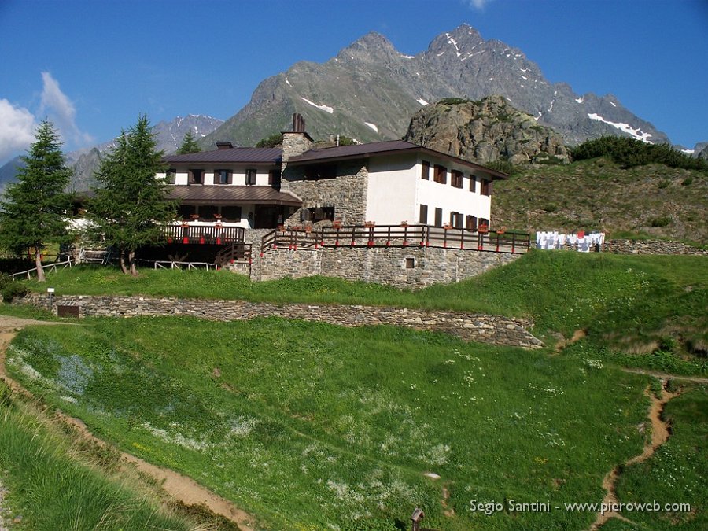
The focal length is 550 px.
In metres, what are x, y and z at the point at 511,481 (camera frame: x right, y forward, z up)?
(4.58, 16.00, -6.25)

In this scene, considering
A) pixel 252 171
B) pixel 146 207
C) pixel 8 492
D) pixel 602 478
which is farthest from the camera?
pixel 252 171

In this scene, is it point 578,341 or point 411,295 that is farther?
point 411,295

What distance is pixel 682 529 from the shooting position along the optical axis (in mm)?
13977

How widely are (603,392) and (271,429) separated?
38.9ft

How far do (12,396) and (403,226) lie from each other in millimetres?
22560

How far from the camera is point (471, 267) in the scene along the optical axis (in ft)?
106

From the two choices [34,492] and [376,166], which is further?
[376,166]

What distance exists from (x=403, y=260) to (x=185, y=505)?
838 inches

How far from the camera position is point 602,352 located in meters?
23.3

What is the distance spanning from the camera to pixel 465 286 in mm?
30719

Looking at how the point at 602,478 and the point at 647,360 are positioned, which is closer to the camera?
the point at 602,478

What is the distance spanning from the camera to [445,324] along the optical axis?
86.3ft

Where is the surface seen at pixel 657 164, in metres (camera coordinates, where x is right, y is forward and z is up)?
(33.34, 60.62, 11.07)

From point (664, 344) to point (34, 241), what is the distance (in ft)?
117

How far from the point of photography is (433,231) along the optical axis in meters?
33.4

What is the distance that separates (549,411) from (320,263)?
1890cm

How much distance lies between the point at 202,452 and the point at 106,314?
1586cm

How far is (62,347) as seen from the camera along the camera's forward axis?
73.6 feet

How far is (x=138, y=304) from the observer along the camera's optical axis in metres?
29.3

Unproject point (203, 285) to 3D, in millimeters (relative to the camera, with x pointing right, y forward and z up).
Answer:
(-8836, 32344, -1154)

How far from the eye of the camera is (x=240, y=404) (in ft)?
64.3

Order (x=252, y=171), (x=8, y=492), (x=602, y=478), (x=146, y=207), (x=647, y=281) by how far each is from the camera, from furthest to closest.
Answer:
(x=252, y=171) > (x=146, y=207) > (x=647, y=281) > (x=602, y=478) > (x=8, y=492)
